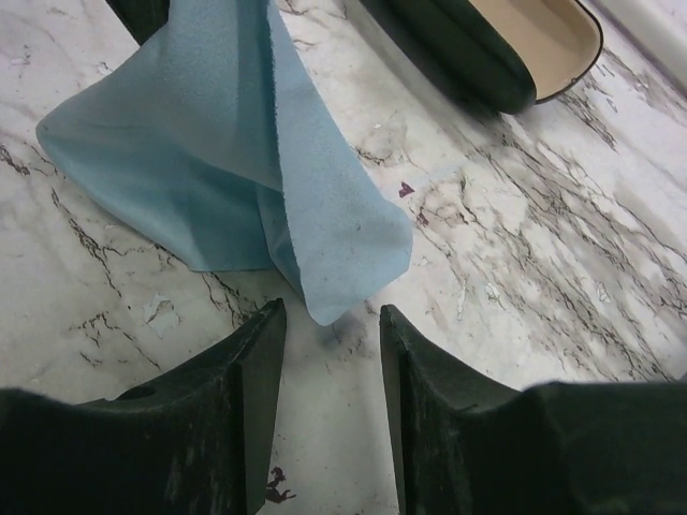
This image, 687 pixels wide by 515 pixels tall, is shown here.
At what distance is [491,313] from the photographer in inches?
7.37

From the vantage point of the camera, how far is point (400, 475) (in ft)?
0.311

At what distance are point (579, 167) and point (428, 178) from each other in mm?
111

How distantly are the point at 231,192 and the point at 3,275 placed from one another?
3.02 inches

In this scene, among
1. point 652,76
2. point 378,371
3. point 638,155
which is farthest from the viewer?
point 652,76

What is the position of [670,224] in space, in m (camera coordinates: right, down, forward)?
(0.202, -0.022, 0.259)

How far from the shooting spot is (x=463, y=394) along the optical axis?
7.1 cm

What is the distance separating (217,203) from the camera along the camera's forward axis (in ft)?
0.473

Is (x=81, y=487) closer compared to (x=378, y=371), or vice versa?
(x=81, y=487)

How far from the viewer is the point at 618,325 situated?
209 mm

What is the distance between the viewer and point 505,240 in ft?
0.684

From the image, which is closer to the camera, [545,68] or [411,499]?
[411,499]

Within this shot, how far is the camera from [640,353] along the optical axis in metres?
0.205

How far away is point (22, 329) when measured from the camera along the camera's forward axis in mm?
128

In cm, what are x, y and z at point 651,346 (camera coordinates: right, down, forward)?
(15.3, 4.3, 21.0)

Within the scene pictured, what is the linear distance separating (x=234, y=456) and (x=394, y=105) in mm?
192

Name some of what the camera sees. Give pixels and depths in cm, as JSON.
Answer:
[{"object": "blue cloth", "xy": [204, 161], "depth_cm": 11.5}]

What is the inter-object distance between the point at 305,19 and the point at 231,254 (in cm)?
15.4
